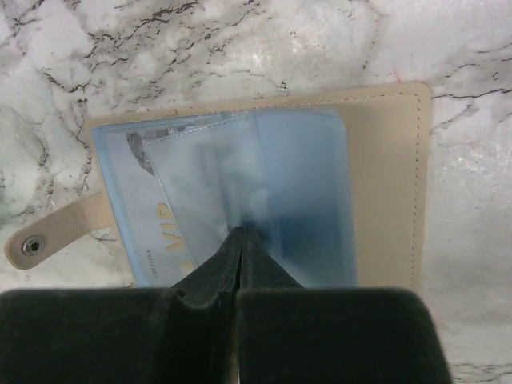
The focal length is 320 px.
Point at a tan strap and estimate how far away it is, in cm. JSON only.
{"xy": [36, 242], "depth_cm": 15.7}
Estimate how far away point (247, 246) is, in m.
0.115
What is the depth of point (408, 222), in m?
0.124
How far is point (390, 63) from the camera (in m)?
0.107
